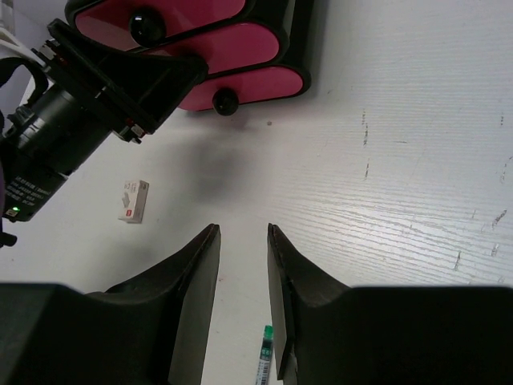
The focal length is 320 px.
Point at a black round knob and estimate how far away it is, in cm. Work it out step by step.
Pixel: (225, 100)
Edge pixels: (225, 88), (225, 115)
Apparent size = 115 - 88 = 27 px
Actual size ≈ 2.9 cm
Distance = focal length · actual size / apparent size = 320 · 2.9 / 27 = 34.4 cm
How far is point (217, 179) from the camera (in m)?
0.377
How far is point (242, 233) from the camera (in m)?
0.338
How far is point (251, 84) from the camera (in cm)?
33.4
